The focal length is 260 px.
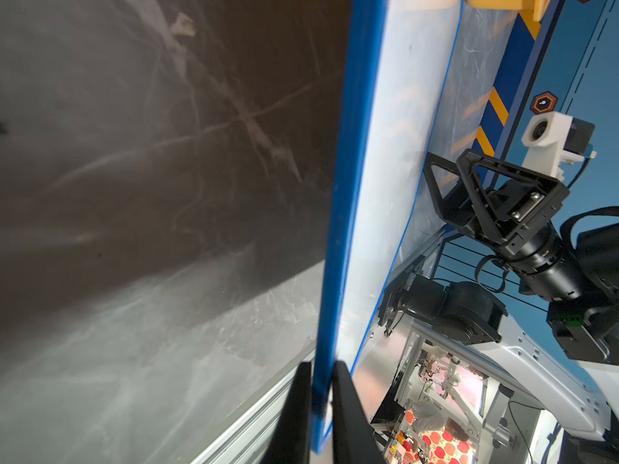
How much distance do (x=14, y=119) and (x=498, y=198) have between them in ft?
1.02

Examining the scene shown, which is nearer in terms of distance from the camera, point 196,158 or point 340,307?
point 340,307

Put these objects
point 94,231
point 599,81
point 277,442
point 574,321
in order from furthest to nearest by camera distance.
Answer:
point 599,81 → point 574,321 → point 94,231 → point 277,442

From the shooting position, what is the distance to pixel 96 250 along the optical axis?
86 millimetres

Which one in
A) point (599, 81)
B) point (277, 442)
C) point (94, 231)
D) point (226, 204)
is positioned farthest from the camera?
point (599, 81)

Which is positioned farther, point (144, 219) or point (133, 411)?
point (133, 411)

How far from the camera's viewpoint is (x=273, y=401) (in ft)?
0.73

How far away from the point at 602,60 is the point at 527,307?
510mm

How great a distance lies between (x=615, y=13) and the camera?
0.45 metres

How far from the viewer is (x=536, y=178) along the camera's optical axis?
22.1 cm

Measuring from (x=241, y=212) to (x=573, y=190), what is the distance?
728 mm

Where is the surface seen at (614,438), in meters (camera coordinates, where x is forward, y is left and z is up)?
(0.328, -0.405, -0.256)

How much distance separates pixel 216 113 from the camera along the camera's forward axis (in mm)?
99

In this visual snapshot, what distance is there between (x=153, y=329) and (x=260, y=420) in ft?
0.50

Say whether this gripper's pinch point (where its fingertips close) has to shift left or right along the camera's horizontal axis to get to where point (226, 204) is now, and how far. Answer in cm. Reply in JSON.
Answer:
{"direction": "left", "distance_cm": 4.2}

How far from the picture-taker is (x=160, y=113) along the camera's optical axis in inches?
3.37

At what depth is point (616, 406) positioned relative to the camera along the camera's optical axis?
0.982 ft

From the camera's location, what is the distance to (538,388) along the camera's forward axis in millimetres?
369

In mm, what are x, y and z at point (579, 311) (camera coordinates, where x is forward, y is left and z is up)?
(259, -285, -78)

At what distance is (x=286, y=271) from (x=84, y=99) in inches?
4.78

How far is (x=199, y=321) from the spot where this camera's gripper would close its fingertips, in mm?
66

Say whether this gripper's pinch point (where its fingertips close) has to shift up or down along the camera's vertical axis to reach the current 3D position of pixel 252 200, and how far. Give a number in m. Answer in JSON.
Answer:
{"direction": "up", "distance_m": 0.063}

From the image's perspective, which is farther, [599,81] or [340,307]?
[599,81]

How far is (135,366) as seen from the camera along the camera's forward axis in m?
0.11

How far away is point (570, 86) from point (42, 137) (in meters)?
0.79

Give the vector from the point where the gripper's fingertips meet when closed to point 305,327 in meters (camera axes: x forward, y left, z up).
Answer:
(0.123, 0.008, -0.026)

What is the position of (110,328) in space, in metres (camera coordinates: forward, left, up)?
(0.097, 0.070, -0.032)
